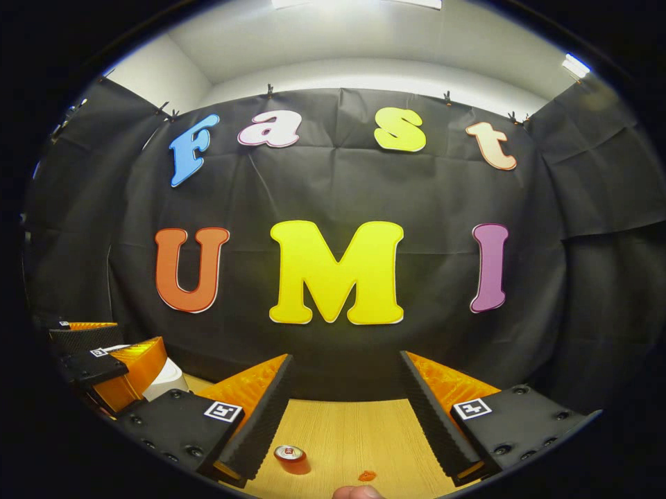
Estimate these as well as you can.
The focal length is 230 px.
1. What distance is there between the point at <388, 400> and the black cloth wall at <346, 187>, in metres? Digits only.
0.817
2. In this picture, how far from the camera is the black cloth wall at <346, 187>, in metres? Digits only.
0.617
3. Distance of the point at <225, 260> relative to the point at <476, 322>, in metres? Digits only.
0.780
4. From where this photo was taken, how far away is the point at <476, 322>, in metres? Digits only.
0.545
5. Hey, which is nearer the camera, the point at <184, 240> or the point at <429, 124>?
point at <184, 240>
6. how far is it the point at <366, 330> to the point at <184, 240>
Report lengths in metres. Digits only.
0.625
